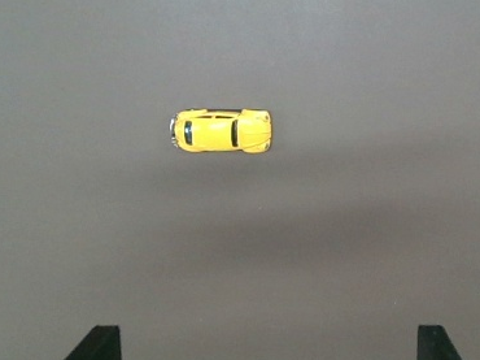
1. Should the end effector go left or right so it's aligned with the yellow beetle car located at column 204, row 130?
Pretty sure it's left.
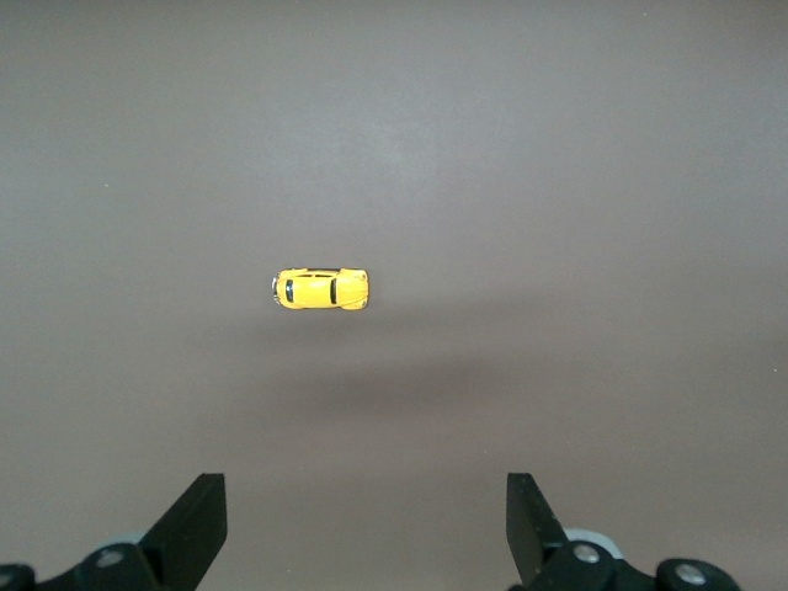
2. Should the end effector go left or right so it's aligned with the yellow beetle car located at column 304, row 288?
Pretty sure it's left.
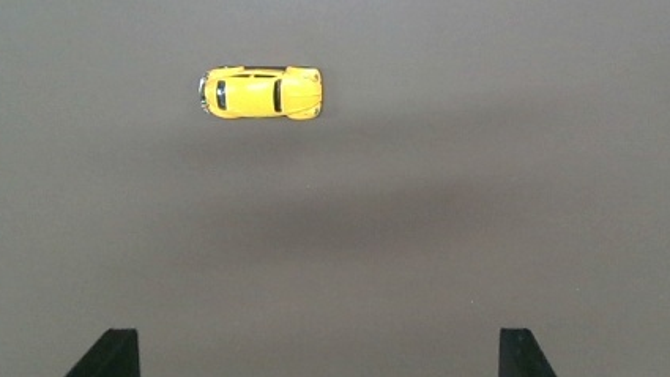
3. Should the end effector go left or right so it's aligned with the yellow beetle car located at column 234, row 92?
Pretty sure it's left.
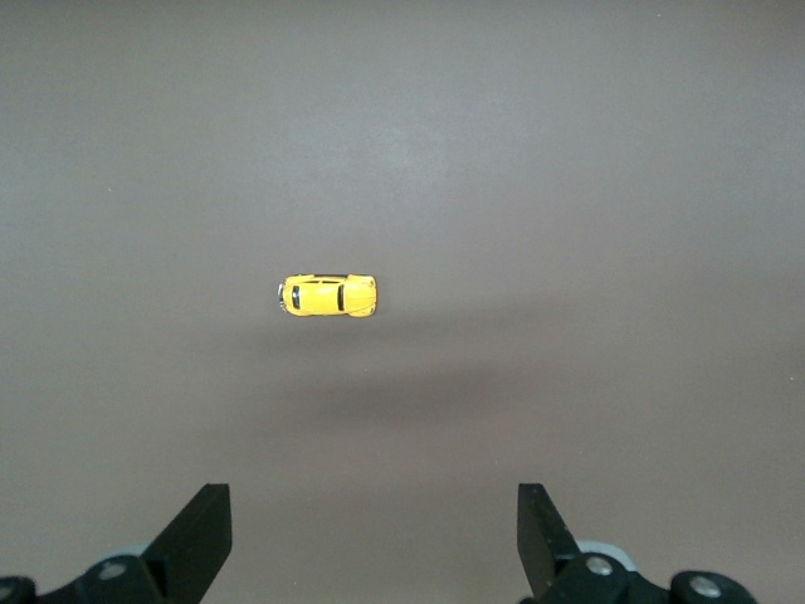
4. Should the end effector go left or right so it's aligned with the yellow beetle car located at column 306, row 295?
Pretty sure it's left.
